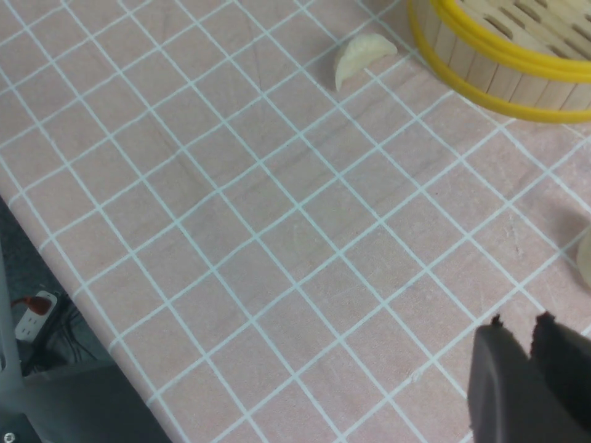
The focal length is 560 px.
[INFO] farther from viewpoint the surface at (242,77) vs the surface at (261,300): The surface at (242,77)
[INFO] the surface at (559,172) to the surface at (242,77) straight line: 26.2 cm
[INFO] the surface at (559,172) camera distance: 41.6 cm
